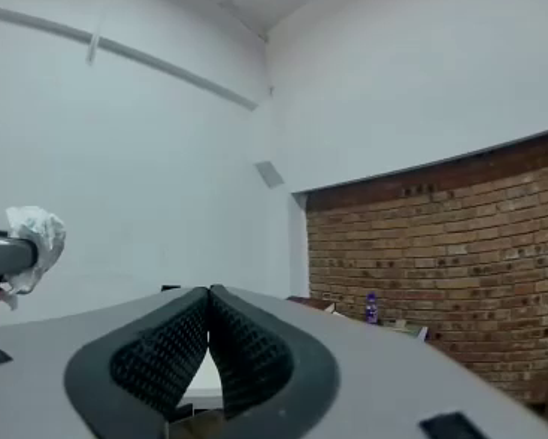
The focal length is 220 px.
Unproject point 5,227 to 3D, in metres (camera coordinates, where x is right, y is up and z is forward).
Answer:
(-1.191, -0.118, 0.577)

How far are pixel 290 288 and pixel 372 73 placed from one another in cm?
173.3

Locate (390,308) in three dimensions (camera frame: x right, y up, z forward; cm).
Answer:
(81.5, -61.9, 157.0)

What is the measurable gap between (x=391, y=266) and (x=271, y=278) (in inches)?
35.80

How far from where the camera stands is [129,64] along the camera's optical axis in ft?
3.374

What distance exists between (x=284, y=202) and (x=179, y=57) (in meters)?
1.418

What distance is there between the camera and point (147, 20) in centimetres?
104.8

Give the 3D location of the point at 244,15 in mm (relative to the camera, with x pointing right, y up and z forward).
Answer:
(-180, 2174, 1832)

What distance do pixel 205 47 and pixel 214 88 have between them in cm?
40.1

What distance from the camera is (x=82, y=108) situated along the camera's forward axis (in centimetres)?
83.3

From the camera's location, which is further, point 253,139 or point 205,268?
point 253,139

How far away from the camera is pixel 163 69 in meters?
1.227

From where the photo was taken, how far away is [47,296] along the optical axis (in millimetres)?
729

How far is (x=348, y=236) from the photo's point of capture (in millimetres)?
1802

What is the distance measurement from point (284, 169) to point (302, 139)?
0.971 ft

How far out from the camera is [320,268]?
76.45 inches

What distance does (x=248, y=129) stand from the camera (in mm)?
1858

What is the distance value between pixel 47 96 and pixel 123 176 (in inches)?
25.53

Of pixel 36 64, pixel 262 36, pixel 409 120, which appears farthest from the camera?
pixel 262 36

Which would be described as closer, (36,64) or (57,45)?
(36,64)

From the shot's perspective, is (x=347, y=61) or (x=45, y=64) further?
(x=347, y=61)

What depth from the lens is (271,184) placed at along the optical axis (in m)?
1.963

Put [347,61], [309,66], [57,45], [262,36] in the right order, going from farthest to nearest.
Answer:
[262,36]
[309,66]
[347,61]
[57,45]
